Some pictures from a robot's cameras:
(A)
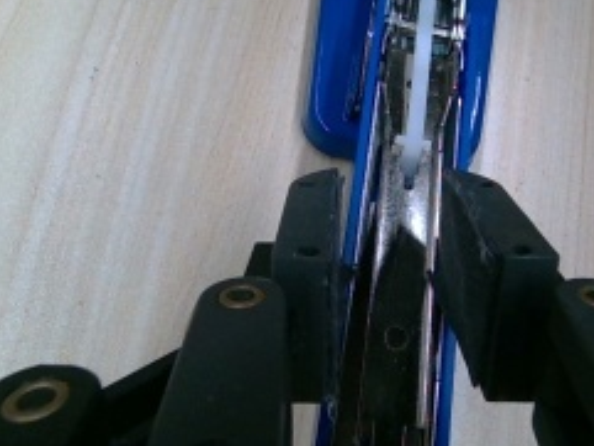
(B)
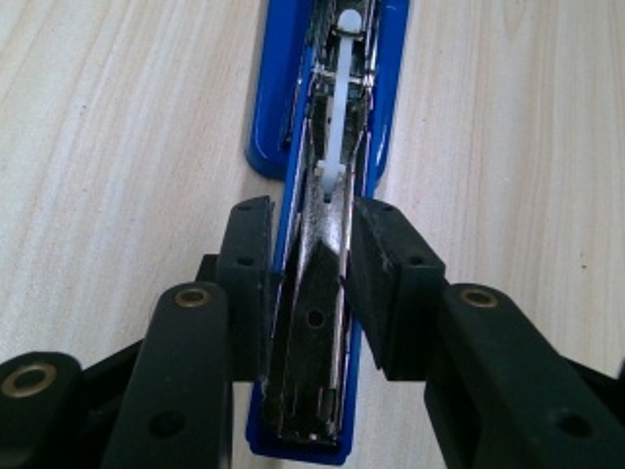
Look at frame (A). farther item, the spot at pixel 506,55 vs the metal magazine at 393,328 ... The spot at pixel 506,55.
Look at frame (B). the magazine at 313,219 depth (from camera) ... 10.1 cm.
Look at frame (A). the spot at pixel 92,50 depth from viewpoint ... 15.5 cm.
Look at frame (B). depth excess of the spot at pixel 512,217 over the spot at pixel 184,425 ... 11.9 cm.
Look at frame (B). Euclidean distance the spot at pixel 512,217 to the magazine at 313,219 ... 10.1 cm.
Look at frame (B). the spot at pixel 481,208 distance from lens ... 16.6 cm.
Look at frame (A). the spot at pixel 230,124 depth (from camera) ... 15.1 cm.
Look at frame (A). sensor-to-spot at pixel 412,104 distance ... 10.9 cm.
